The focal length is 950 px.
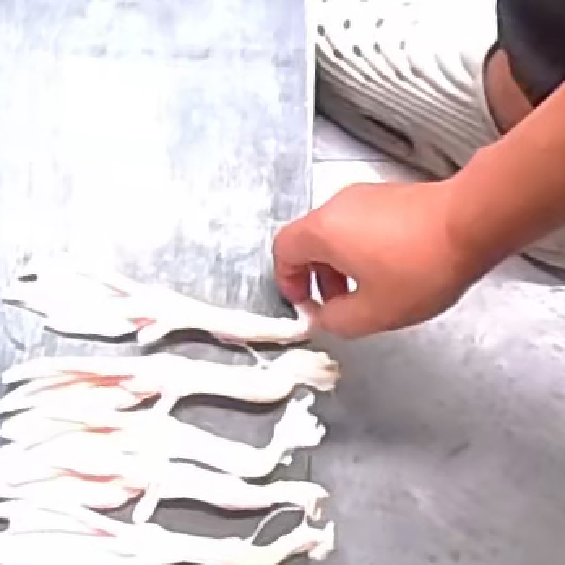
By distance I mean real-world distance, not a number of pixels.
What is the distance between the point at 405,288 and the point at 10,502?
0.24 metres

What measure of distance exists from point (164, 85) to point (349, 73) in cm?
12.2

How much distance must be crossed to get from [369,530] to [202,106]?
282 millimetres

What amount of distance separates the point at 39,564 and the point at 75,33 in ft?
1.07

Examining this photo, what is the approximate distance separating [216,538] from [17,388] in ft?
0.46

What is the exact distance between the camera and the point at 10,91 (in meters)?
0.59

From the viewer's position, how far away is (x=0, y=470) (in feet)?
1.67

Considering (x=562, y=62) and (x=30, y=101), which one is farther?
(x=30, y=101)

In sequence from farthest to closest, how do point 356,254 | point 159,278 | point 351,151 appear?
point 351,151, point 159,278, point 356,254

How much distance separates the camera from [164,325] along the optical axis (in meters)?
0.54

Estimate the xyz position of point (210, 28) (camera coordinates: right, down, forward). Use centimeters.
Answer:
(-4.7, -16.2, 61.2)

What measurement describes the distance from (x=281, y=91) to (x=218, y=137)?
0.05 m

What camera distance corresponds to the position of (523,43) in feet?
1.73

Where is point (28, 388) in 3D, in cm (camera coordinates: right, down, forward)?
(-14.3, 6.0, 52.1)

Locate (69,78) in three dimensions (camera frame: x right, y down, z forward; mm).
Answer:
(-134, -128, 594)

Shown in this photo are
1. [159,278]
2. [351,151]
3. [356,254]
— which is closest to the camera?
[356,254]

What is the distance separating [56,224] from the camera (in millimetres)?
565

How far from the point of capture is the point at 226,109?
59.3 cm

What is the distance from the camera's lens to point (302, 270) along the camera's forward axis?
1.754 ft

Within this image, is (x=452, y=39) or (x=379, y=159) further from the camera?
(x=379, y=159)

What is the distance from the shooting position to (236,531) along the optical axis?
20.25 inches

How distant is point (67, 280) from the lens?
1.807ft

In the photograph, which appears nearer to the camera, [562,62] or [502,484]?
[562,62]
